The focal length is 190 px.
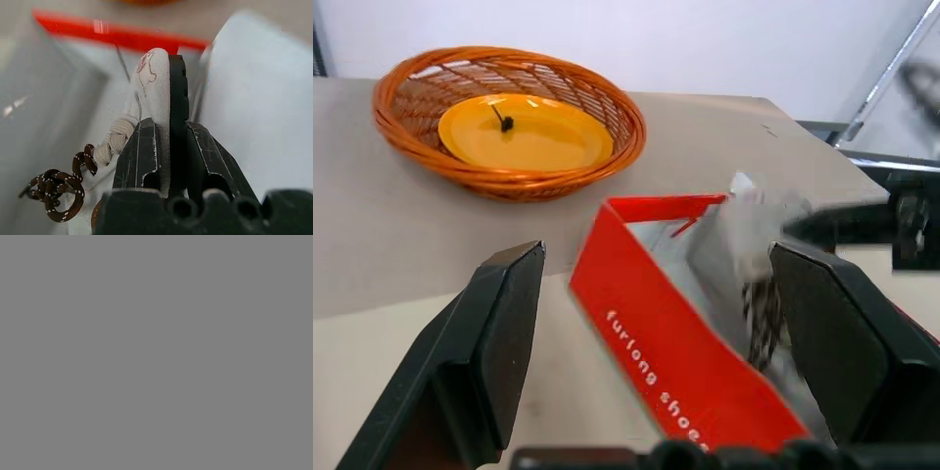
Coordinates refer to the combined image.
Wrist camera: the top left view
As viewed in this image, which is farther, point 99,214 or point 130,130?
point 130,130

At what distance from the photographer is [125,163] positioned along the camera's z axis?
67mm

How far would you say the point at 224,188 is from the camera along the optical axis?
0.062 meters

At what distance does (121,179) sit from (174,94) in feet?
0.168

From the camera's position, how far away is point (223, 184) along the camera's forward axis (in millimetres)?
62

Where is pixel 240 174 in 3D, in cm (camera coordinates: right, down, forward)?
(2.9, 1.9, 6.5)

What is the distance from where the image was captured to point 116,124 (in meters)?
0.121

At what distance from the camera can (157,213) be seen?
5.2 cm

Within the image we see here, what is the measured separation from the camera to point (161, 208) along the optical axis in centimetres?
5.3

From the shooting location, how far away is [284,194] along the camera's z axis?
0.061 metres

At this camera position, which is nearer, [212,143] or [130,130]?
[212,143]

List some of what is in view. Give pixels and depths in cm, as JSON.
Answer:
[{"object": "shoe", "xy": [153, 92], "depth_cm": 9.9}]

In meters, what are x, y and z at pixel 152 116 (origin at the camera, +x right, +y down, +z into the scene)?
(-0.001, 0.000, 0.094)

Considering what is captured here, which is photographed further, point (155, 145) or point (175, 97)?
point (175, 97)

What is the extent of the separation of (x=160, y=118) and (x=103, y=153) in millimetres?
51

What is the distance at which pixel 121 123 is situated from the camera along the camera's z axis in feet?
0.389

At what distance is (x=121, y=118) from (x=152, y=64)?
0.039 metres
